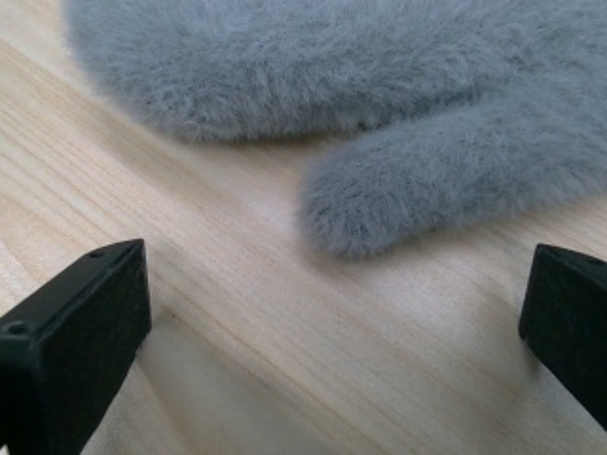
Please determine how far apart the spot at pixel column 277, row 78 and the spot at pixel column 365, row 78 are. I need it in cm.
2.1 centimeters.

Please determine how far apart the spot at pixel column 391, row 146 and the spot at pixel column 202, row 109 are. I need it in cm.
4.8 centimeters.

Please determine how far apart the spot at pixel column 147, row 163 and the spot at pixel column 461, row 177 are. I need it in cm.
8.5 centimeters.

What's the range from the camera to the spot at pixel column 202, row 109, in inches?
4.1 inches.

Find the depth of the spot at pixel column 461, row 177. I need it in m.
0.093 meters.

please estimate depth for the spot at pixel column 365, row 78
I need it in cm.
9.9 centimeters.

